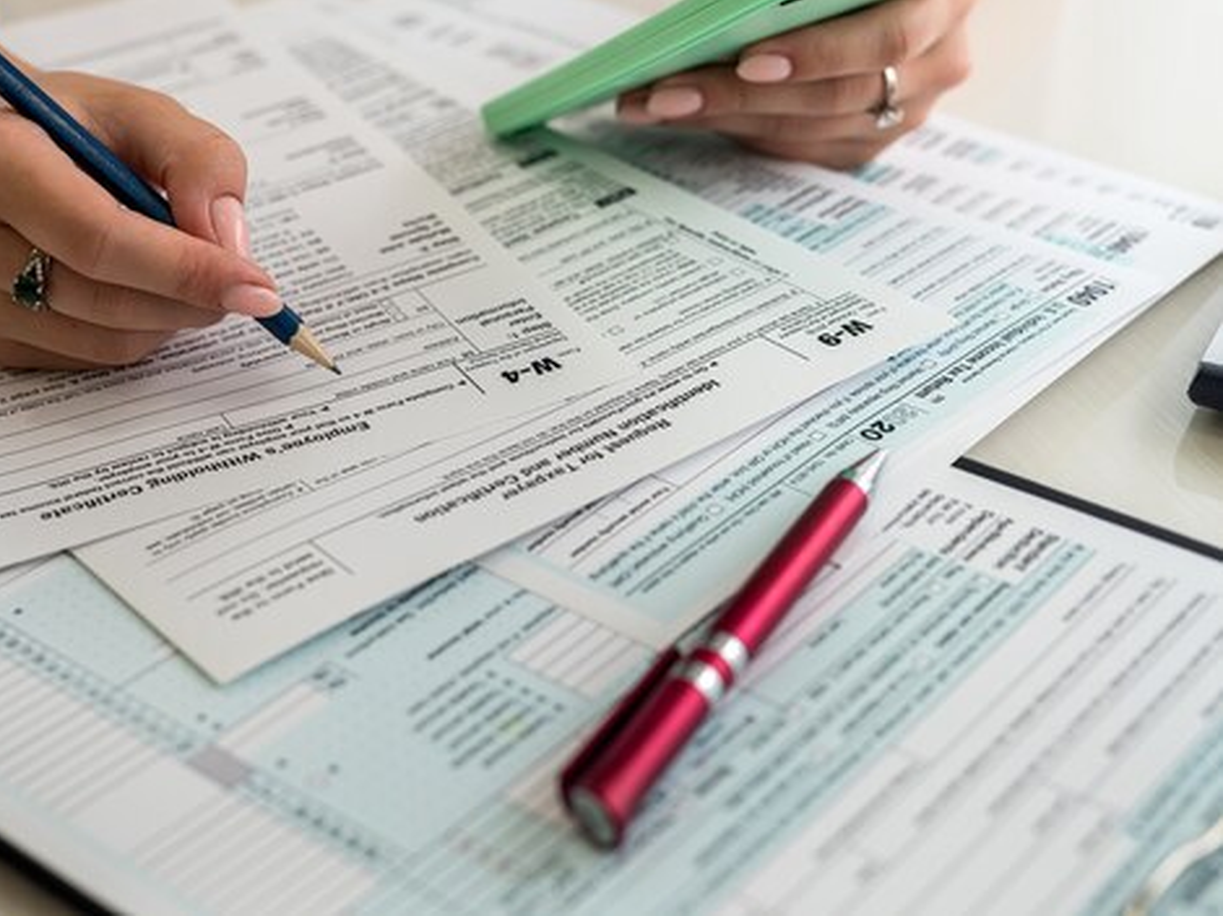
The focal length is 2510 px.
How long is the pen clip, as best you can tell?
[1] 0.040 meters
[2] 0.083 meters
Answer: [1]
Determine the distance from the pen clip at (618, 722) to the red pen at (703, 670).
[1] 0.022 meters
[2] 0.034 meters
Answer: [1]
